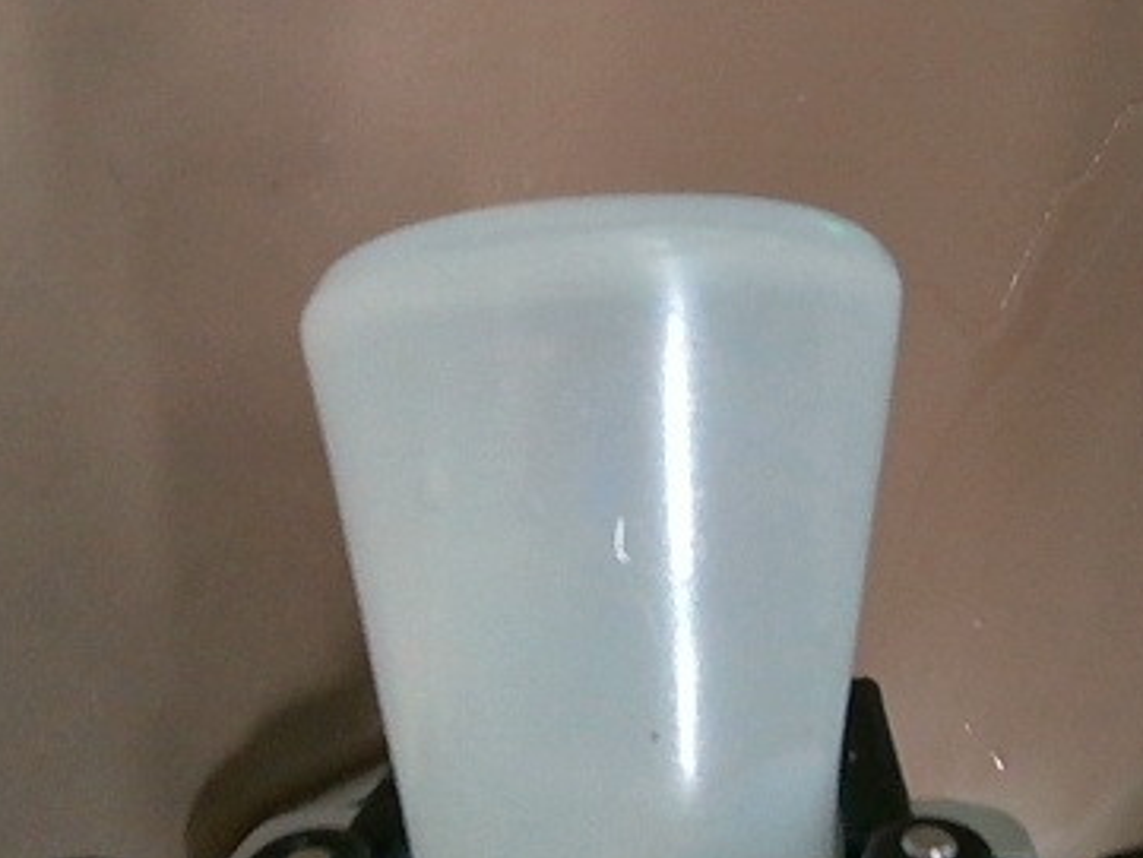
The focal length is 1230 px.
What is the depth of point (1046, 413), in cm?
51.4
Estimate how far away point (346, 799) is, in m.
0.302
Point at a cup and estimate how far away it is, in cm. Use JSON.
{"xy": [599, 410], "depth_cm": 11.0}
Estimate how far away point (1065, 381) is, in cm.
51.6
